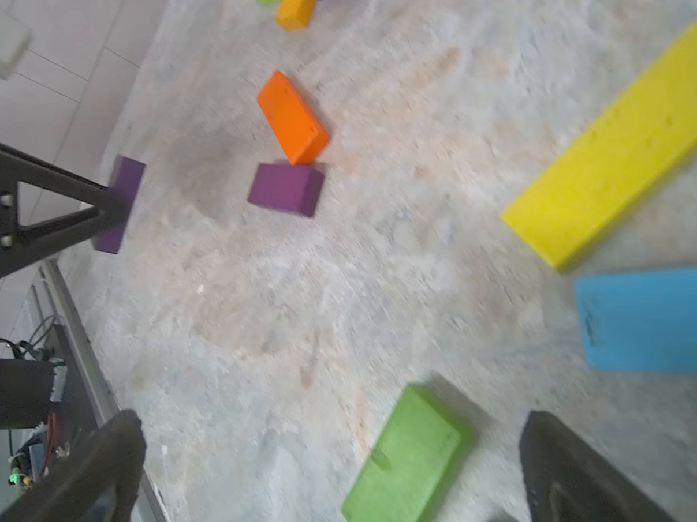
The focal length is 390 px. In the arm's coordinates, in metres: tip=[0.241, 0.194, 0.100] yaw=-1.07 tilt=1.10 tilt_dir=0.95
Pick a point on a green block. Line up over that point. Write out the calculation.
Green block: at (407, 462)
Where the gripper would land: (473, 425)
Offset right in the picture ≈ -0.026 m
Offset up in the picture ≈ -0.013 m
Picture right, in the arm's axes = (cos(yaw), sin(yaw)) = (cos(-1.07), sin(-1.07)) = (0.480, -0.877)
Picture up, in the arm's axes = (-sin(yaw), cos(yaw)) = (0.877, 0.480)
Move = offset right × picture right + offset up × picture up = -0.026 × (0.480, -0.877) + (-0.013) × (0.877, 0.480) = (-0.024, 0.017) m
Goal = tip + move = (0.241, 0.194) + (-0.024, 0.017) = (0.217, 0.211) m
Distance to move = √((-0.024)² + 0.017²) = 0.029 m
Lined up already (within 0.02 m)? 0.029 ≥ 0.02, so no
